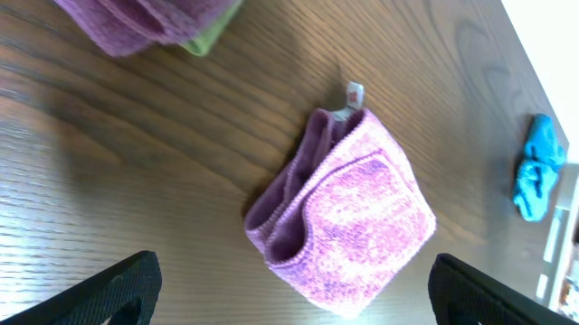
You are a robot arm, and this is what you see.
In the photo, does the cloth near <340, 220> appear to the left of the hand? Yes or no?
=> no
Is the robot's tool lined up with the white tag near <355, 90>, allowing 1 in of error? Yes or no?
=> no
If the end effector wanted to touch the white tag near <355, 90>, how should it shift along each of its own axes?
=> right by 0.051 m, up by 0.021 m and forward by 0.164 m
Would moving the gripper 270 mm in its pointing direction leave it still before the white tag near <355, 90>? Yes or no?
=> no
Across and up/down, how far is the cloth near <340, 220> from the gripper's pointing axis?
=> right by 0.035 m and down by 0.055 m
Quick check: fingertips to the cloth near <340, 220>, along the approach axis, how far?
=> 0.097 m
